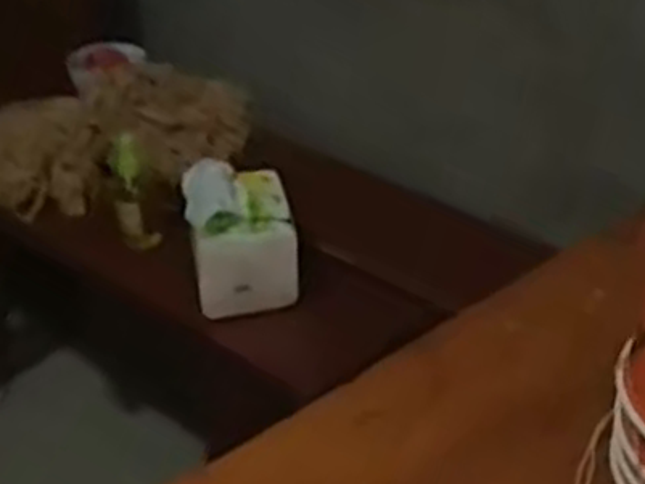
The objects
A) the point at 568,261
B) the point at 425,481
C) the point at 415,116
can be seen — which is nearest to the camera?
the point at 425,481

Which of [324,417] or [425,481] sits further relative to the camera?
[324,417]

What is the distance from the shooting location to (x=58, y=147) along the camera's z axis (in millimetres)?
1379

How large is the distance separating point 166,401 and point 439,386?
3.832 feet

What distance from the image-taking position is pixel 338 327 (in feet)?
3.725

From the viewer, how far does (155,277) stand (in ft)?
4.063

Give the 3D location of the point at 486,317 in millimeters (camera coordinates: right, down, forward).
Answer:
(104, 48, 686)

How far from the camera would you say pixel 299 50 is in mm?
1516

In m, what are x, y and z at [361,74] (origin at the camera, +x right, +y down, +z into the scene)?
(0.055, -0.233, 1.545)

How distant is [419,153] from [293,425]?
1.049 meters

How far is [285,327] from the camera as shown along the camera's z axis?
3.640 feet

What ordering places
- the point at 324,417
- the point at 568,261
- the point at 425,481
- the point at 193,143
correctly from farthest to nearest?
the point at 193,143, the point at 568,261, the point at 324,417, the point at 425,481

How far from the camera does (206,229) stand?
3.327 feet

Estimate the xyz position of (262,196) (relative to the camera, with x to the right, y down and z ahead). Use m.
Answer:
(-0.055, -0.042, 1.054)

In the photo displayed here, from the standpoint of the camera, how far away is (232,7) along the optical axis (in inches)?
57.93

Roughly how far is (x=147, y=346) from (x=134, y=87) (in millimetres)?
485

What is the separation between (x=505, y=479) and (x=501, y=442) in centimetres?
3.0

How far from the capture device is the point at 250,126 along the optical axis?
1.389 meters

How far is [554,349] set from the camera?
2.112ft

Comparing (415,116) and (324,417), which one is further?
(415,116)

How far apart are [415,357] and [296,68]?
88.5cm

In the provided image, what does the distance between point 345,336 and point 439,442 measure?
1.853 feet

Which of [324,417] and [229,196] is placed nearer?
[324,417]
